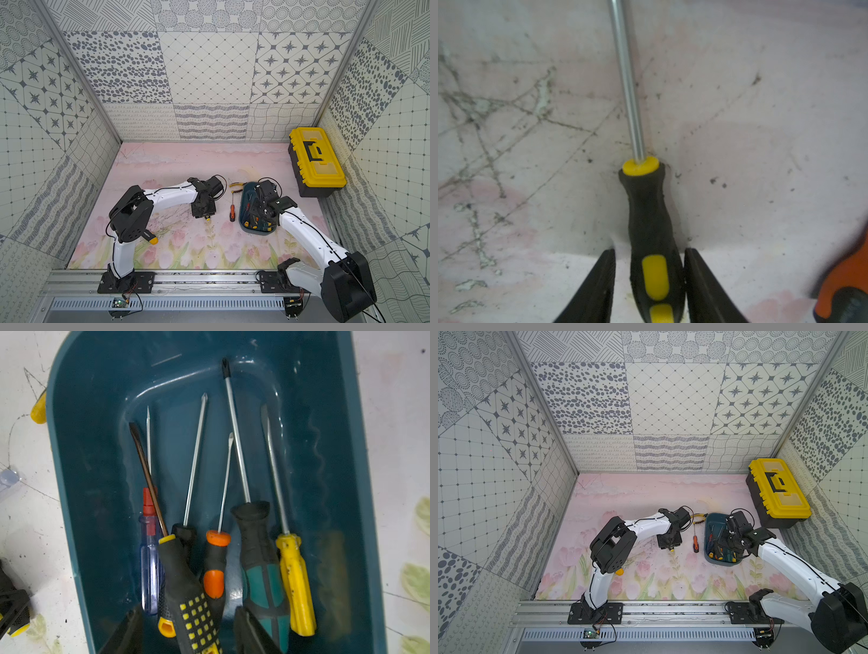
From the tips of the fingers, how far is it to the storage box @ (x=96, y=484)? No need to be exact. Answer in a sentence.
I estimate 111 millimeters.

